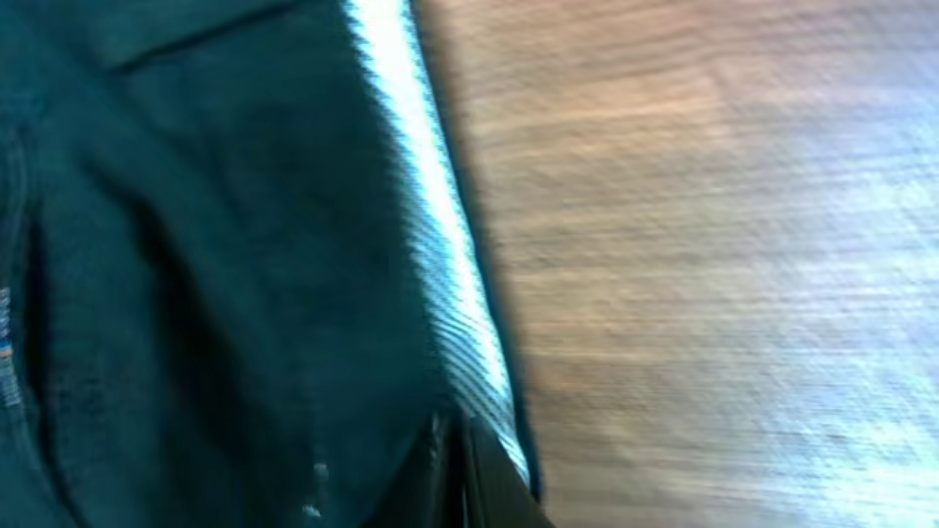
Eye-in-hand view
[request] Looking down the gripper's axis, how far ahead of the tips is the fabric at (239,358)? Reply in plain English.
[reply] Projected onto the approach axis, the distance from the fingertips to the fabric at (239,358) comes to 1.2 inches.
[request] Quick one: is the fabric at (239,358) leftward of the tool tip?
[reply] yes
